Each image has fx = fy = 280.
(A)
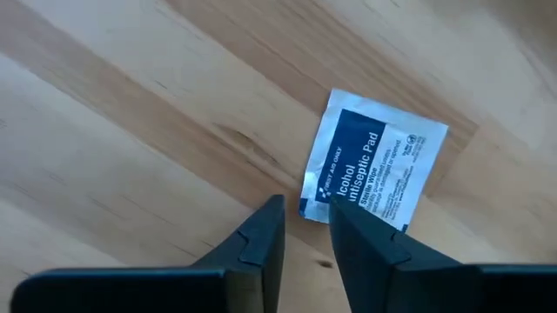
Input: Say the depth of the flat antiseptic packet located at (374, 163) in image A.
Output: Depth: 114 millimeters.
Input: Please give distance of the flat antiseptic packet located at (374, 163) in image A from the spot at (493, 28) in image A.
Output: Just about 77 millimeters.
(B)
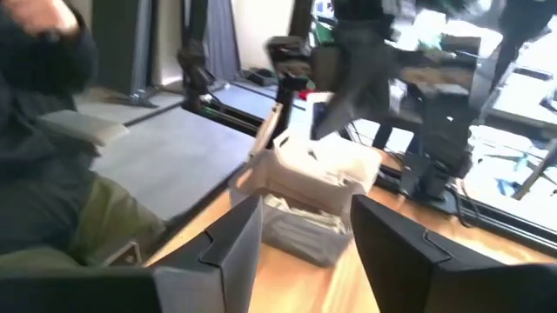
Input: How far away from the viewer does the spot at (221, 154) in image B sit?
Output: Estimated at 2188 millimeters.
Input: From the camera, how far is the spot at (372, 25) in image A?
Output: I'd say 110 millimeters.
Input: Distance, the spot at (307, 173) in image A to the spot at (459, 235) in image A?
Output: approx 79 millimeters
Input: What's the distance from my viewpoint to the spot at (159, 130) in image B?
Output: It's roughly 2306 millimeters from the lens.
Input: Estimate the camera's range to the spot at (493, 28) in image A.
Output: 118 millimeters, roughly.
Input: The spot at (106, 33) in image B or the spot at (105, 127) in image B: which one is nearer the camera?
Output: The spot at (105, 127) in image B.
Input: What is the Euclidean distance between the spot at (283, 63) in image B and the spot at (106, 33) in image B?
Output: roughly 2957 millimeters
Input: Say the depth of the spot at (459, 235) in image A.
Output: 129 millimeters.
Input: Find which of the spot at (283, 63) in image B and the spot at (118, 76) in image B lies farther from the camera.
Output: the spot at (118, 76) in image B
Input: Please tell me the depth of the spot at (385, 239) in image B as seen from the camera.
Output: About 78 millimeters.
